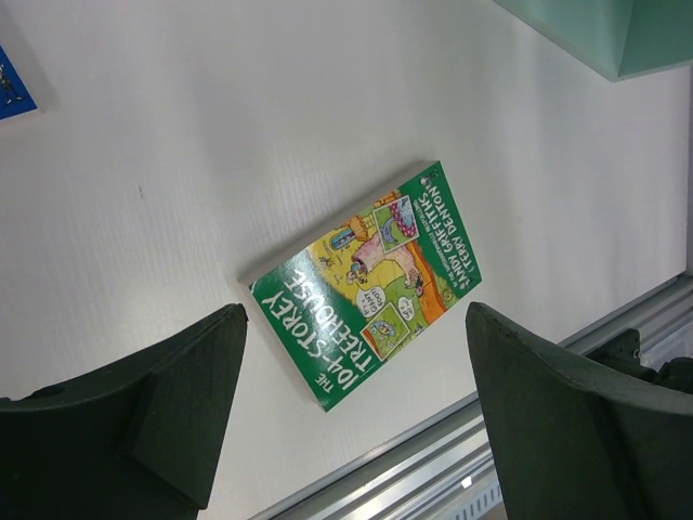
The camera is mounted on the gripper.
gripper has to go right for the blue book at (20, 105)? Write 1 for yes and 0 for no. 0
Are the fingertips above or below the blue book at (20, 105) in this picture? below
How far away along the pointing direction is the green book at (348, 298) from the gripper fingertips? 4.6 inches
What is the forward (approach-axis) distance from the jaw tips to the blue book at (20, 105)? 4.9 inches
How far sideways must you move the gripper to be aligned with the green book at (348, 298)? left by 0.2 inches
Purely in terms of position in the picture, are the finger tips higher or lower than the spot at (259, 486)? higher
